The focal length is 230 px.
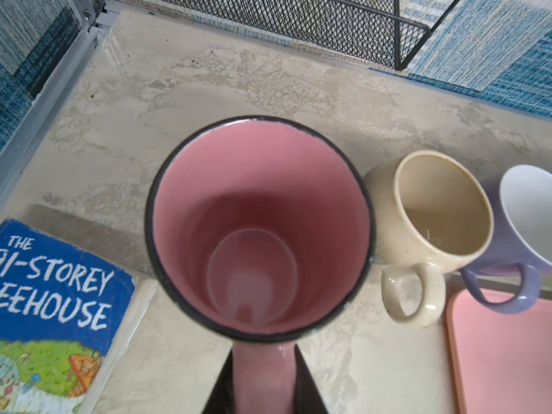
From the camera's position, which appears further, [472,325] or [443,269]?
[472,325]

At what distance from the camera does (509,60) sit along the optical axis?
1.185ft

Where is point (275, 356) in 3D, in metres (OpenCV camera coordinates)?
(0.000, 0.041, 0.069)

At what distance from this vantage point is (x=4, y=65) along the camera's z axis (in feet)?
0.801

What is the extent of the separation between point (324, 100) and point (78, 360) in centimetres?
35.0

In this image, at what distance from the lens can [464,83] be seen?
15.62 inches

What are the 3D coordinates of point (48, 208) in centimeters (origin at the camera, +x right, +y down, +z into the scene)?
(-21.4, 0.1, 20.7)

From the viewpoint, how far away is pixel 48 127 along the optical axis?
235 mm

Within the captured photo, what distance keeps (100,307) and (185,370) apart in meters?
0.083

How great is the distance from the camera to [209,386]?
19.0cm

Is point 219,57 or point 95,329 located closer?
point 95,329

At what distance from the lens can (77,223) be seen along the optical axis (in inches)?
8.18

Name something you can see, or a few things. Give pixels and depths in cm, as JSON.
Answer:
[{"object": "handle", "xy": [265, 373], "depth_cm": 6.9}]

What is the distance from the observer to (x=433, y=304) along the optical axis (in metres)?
0.170

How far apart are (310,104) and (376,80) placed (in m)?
0.124

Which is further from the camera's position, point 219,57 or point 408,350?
point 219,57

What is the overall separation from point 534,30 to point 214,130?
18.83 inches

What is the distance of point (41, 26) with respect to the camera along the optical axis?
0.276 metres
